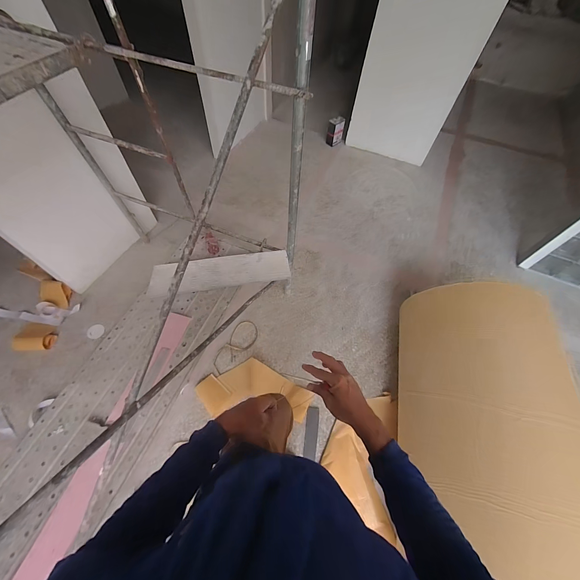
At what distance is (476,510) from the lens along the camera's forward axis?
113.5 centimetres

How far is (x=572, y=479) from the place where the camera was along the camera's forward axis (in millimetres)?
866

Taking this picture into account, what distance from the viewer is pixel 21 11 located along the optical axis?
982mm

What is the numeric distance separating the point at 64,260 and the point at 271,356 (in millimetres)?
1502

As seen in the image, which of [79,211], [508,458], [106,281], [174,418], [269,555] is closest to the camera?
[269,555]

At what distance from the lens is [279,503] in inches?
10.27

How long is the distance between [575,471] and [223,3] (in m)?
2.868

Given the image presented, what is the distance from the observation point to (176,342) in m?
1.161

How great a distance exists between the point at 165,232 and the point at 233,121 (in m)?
1.857

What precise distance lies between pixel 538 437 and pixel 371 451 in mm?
909

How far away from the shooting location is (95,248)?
6.004 ft

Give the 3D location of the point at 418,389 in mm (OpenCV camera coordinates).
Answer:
(655, 509, 1323)

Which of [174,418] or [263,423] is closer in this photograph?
[263,423]

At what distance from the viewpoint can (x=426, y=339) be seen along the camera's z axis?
1303mm

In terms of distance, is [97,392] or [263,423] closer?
[263,423]

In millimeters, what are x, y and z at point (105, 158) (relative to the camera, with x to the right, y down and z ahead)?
(-1079, -766, 1516)

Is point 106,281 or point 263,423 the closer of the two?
point 263,423

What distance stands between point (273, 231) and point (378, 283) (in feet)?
3.079

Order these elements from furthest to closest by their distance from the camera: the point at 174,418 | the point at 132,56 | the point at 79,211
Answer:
the point at 79,211, the point at 174,418, the point at 132,56

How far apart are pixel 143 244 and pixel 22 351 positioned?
3.296 feet

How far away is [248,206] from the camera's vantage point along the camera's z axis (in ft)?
7.848

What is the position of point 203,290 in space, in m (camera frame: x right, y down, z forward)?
(-0.439, 0.001, 1.319)

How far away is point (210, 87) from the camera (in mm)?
2070
